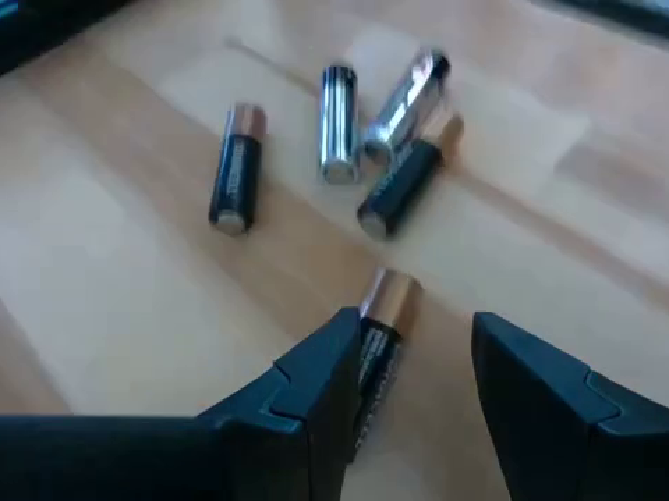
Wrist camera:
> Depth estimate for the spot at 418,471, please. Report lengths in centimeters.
10.4 centimeters from the camera.
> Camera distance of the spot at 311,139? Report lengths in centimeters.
Somewhere near 17.1 centimeters.
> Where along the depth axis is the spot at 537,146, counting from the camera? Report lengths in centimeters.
It's 15.0 centimeters away.
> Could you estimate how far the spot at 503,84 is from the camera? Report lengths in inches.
6.7 inches or so.
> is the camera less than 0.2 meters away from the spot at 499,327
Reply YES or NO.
YES.
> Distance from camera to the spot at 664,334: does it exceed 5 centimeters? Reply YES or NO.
YES.
